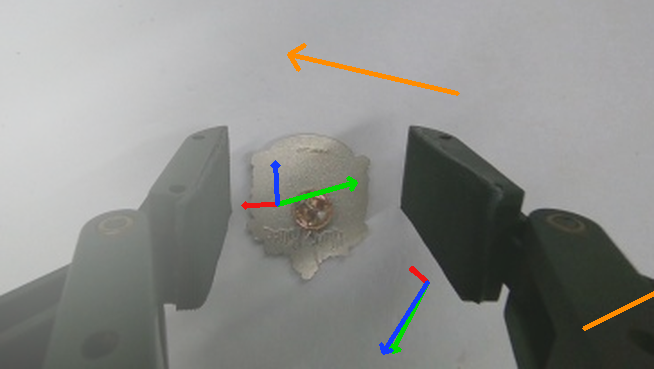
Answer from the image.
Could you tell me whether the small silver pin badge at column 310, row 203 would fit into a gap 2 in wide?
yep

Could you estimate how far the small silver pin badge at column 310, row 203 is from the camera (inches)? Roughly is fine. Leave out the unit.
4

